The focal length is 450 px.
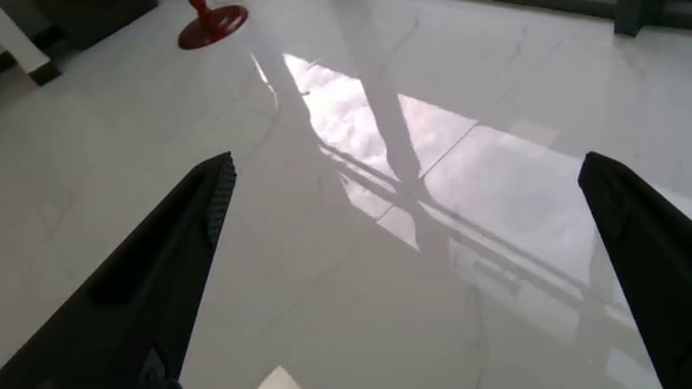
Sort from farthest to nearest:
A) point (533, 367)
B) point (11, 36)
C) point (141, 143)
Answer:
1. point (11, 36)
2. point (141, 143)
3. point (533, 367)

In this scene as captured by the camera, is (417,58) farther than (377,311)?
Yes

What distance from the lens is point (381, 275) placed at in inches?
43.55

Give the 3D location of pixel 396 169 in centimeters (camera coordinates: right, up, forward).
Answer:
(15.2, 7.5, 133.7)

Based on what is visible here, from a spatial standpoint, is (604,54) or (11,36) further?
(11,36)

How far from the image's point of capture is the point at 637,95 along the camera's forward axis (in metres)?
1.241

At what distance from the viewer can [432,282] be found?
1.046 metres

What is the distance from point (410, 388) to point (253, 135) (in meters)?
1.111

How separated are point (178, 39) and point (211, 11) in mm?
255

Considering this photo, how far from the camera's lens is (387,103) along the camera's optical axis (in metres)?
1.567

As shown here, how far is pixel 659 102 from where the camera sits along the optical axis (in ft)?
3.942

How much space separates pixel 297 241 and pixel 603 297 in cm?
76.1

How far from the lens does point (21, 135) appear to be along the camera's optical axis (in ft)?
8.000

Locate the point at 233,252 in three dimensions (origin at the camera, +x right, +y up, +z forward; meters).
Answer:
(-0.324, -0.166, 1.322)

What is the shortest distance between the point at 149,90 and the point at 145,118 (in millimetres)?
275

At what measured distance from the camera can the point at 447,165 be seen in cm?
128.1

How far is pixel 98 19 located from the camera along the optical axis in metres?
3.018

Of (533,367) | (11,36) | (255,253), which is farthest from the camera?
(11,36)

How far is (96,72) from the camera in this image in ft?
8.893

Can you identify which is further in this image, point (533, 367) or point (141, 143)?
point (141, 143)

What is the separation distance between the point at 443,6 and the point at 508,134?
884mm

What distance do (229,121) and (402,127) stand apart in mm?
753

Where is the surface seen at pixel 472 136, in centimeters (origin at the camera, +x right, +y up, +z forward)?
(38.1, 17.4, 133.1)
